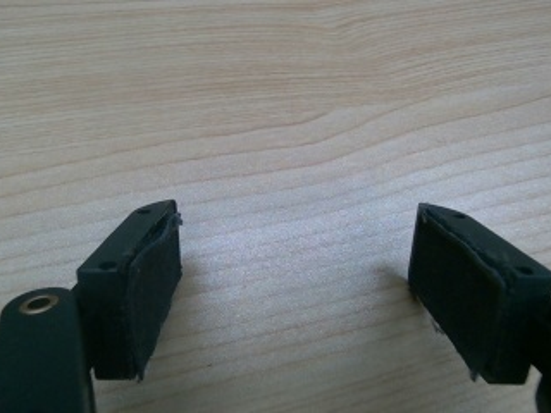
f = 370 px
what is the distance from camera to the spot at (536, 47) minus the distance to the spot at (222, 319)
about 65 millimetres
How far away from the viewer does the spot at (205, 269) sit?
about 111 millimetres
Between the spot at (235, 240) and the spot at (479, 104), which is further from where the shot was taken?
the spot at (479, 104)
